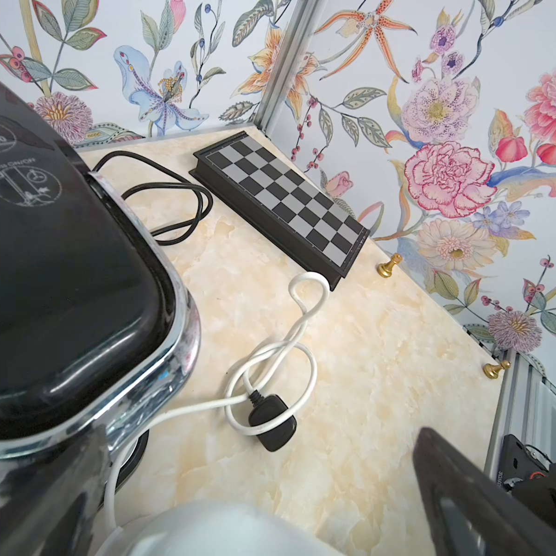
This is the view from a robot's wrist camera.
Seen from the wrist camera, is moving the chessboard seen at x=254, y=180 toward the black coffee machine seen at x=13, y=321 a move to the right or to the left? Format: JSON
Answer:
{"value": "left"}
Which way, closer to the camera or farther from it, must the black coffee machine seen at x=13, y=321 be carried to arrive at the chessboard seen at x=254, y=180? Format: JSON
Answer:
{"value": "farther"}
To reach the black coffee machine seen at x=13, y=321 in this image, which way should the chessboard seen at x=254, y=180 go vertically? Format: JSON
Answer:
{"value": "down"}
